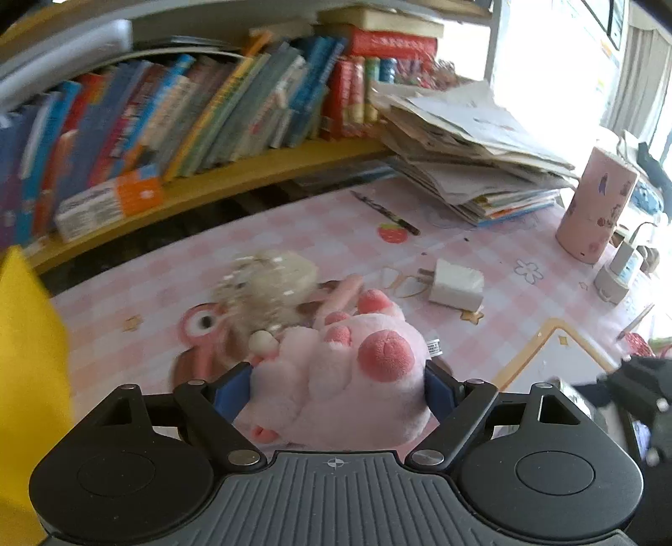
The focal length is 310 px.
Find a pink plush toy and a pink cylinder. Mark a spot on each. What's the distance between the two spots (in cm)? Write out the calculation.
Pink plush toy: at (344, 385), depth ≈ 11.5 cm
Pink cylinder: at (577, 237), depth ≈ 35.3 cm
Gap in the image plane ≈ 36.5 cm
Depth gap = 35.3 - 11.5 = 23.8 cm
Distance = sqrt(gap in the image plane^2 + depth gap^2) = sqrt(36.5^2 + 23.8^2) = 43.6 cm
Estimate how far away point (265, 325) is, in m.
0.246
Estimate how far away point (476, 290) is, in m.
0.272
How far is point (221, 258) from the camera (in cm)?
32.8
